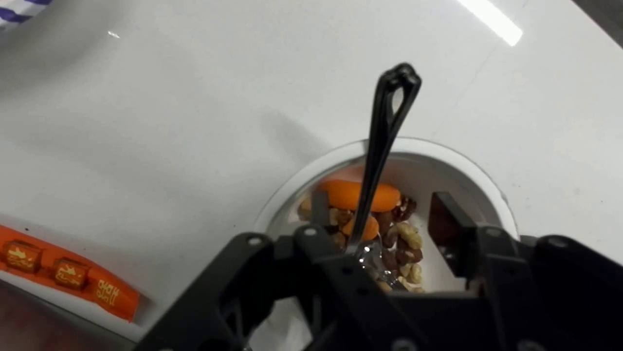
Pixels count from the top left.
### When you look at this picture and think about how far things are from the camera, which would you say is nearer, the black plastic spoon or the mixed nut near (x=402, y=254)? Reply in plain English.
Measured from the camera, the closer of the black plastic spoon and the mixed nut near (x=402, y=254) is the black plastic spoon.

